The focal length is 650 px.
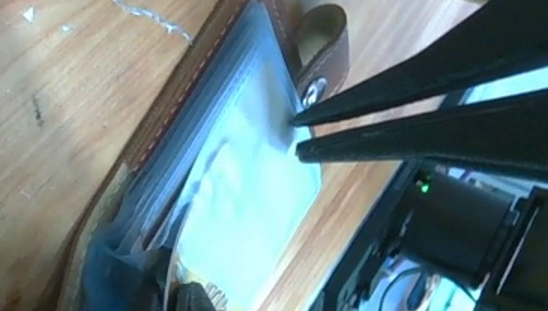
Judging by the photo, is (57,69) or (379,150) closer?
(57,69)

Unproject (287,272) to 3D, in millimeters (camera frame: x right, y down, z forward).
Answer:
(5, 52, 290)

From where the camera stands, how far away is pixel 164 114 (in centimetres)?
13.9

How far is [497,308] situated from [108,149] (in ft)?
1.054

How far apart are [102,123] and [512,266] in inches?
12.75

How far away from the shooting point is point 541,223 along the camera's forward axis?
0.394 m

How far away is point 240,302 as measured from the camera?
20.0 cm

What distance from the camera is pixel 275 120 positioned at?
0.170 metres

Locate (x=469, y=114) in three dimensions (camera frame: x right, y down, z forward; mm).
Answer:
(38, -8, 138)

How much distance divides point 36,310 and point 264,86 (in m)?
0.076

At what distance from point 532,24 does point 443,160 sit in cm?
4.9

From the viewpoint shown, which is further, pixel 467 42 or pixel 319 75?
pixel 319 75

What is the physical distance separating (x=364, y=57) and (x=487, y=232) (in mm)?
194

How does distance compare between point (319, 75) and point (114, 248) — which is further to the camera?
point (319, 75)

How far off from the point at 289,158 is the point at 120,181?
63 mm

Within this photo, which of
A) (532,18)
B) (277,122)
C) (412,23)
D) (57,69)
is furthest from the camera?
(412,23)

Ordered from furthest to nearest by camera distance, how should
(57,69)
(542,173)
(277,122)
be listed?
(277,122) > (542,173) > (57,69)

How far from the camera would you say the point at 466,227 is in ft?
1.352

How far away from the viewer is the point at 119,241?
0.131 meters

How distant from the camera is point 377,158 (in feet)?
0.517

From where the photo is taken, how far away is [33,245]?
0.117 metres

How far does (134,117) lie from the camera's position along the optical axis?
0.432 feet

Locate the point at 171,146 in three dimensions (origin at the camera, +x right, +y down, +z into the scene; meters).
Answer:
(-0.022, -0.002, 0.139)
